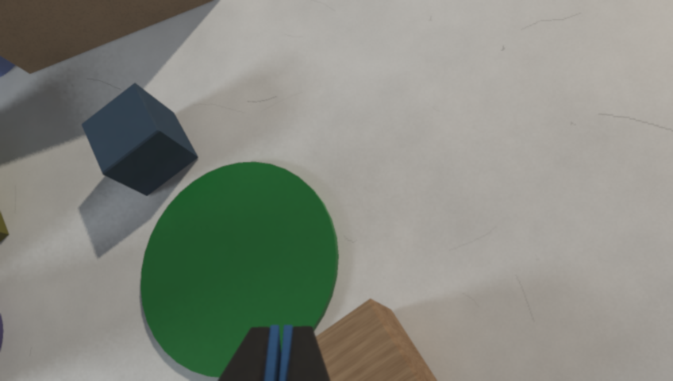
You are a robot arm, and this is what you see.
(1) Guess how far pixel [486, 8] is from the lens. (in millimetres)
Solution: 251 mm.
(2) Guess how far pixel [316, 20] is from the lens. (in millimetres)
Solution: 281 mm.
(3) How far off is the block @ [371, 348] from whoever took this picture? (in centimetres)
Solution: 18.1 cm.
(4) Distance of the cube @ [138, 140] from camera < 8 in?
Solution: No.
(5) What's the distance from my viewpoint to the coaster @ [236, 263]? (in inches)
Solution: 9.6 in.
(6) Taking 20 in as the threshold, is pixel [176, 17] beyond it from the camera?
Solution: No.
